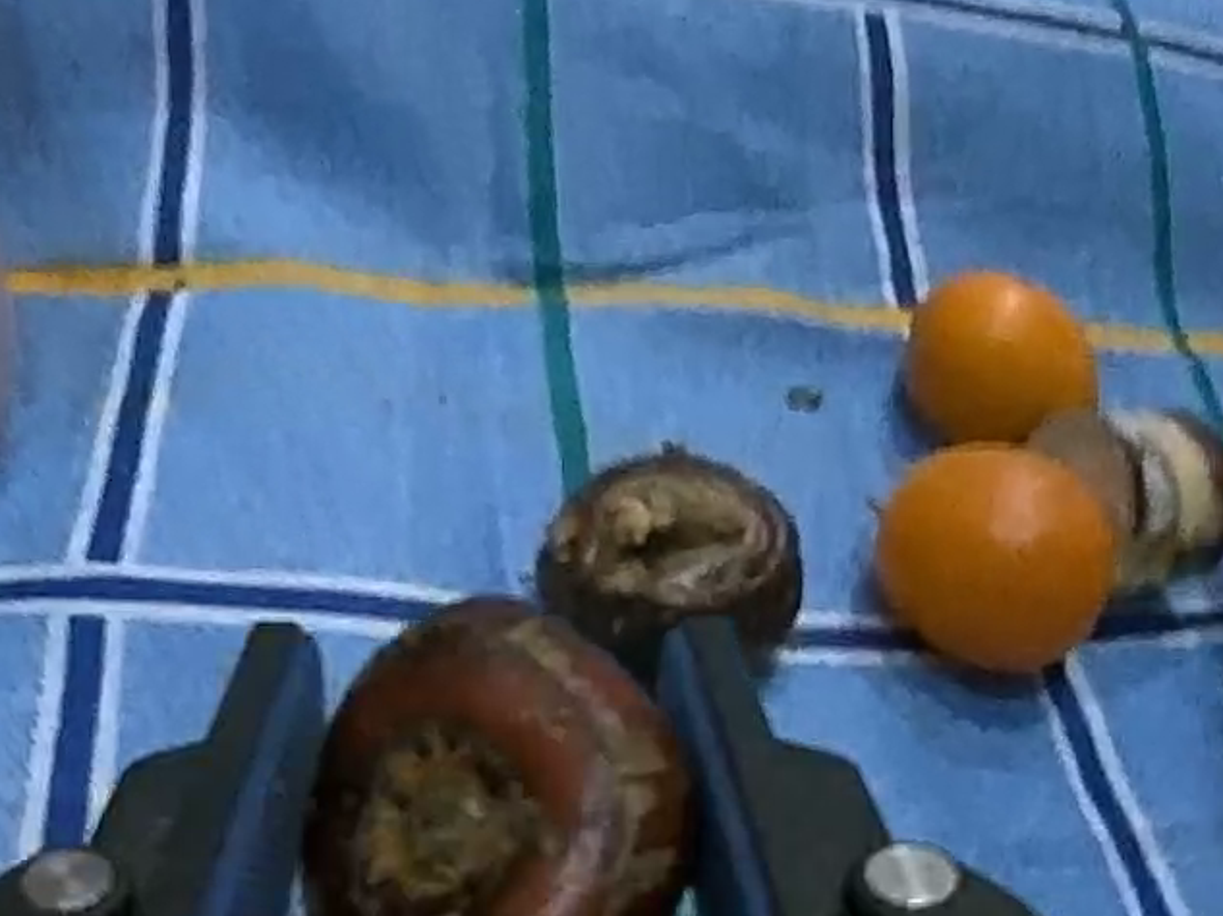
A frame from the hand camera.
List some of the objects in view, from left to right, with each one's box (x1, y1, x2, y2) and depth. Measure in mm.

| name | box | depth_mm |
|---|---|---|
| orange tangerine | [875, 443, 1117, 674] | 165 |
| orange tangerine | [902, 271, 1097, 443] | 203 |

